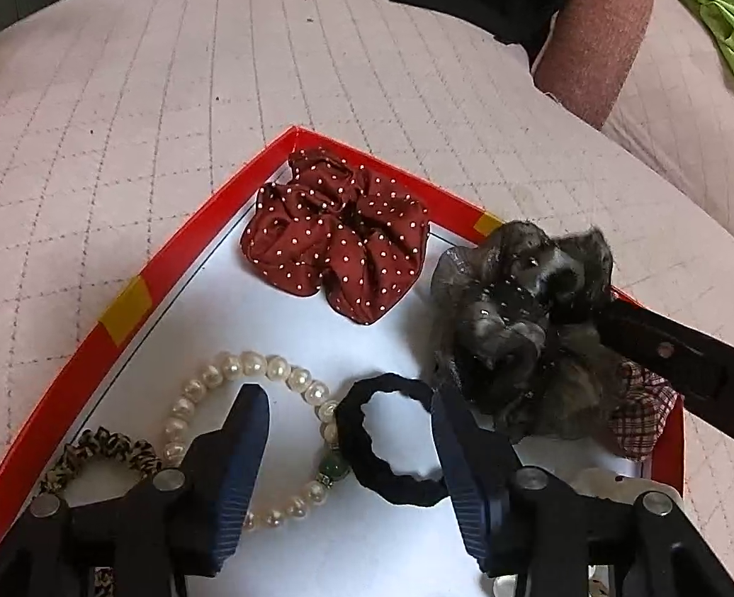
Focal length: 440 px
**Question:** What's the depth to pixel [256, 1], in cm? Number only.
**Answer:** 37.6

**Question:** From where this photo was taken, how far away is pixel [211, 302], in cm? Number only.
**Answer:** 18.0

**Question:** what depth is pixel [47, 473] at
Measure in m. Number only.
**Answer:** 0.117

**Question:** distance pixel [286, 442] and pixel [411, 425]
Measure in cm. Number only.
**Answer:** 5.1

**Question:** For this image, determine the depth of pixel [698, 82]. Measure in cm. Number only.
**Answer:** 36.7

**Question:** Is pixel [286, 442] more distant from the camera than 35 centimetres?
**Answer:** No

